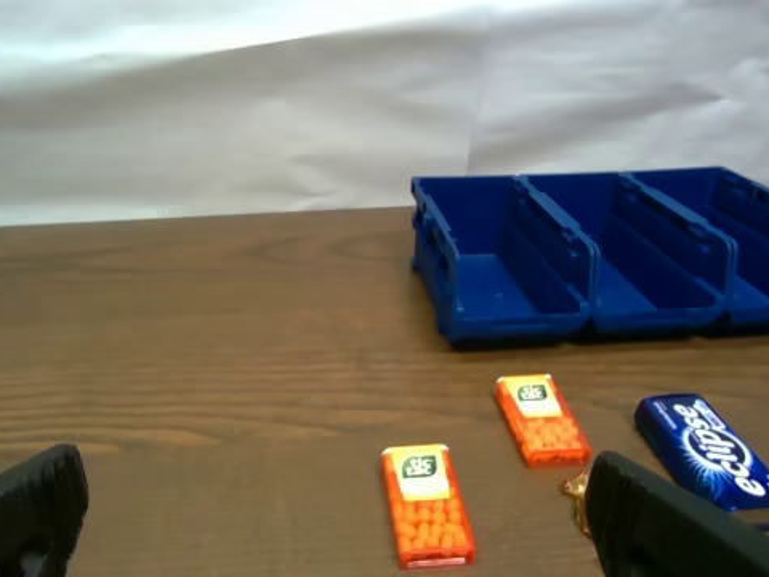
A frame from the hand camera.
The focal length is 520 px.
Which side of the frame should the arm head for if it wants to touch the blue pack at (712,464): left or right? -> Right.
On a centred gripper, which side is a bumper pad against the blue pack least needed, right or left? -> Left.
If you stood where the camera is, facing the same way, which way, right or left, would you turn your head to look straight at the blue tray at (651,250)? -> Right.
